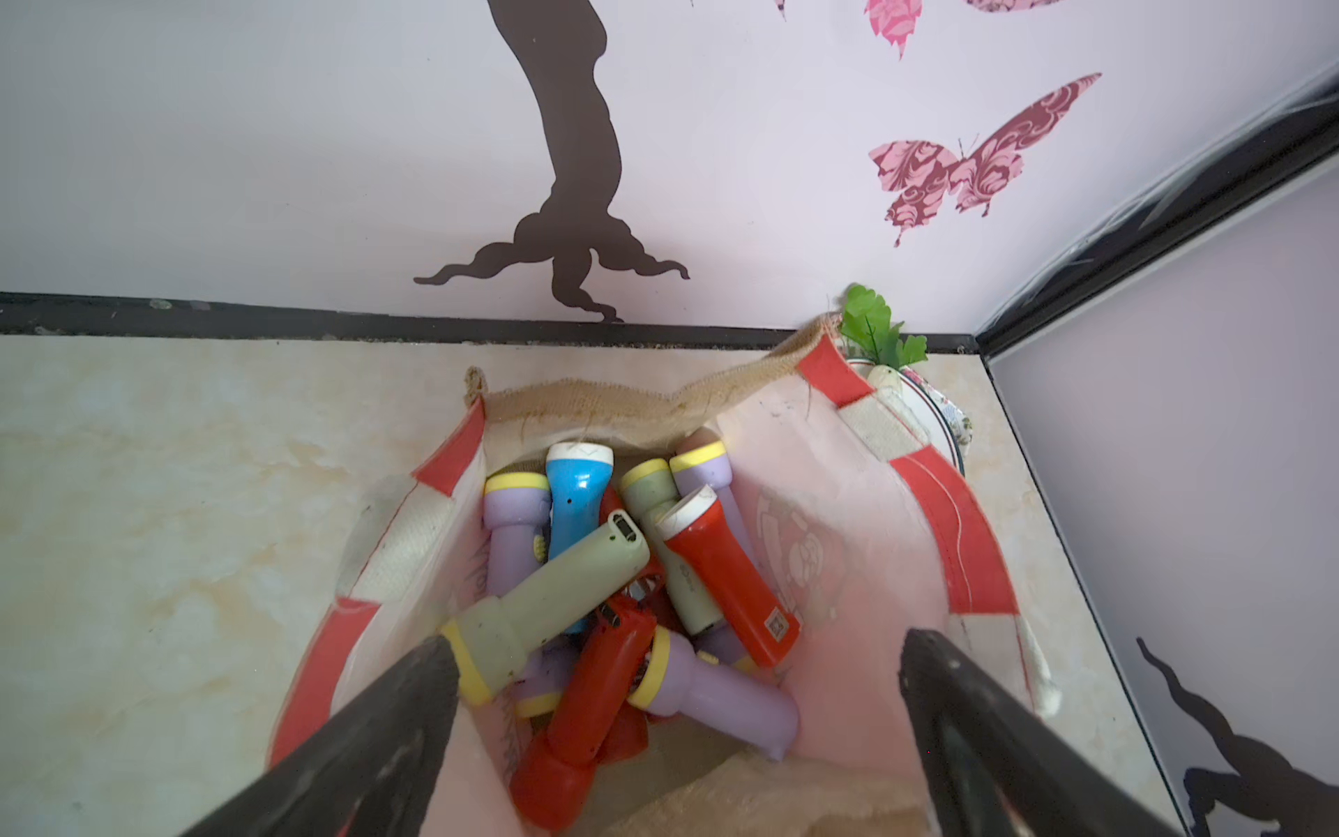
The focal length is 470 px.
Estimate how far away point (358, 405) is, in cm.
37.2
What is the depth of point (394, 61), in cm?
27.1
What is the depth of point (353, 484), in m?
0.35
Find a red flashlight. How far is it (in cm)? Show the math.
Pixel: (694, 530)
Opposite edges: (679, 502), (781, 659)
Span in the image = sqrt((781 - 679)**2 + (659 - 502)**2) = 187 px
Physical span ~ 12.1 cm
Depth = focal length * physical span / span in the image = 470 * 12.1 / 187 = 30.4 cm
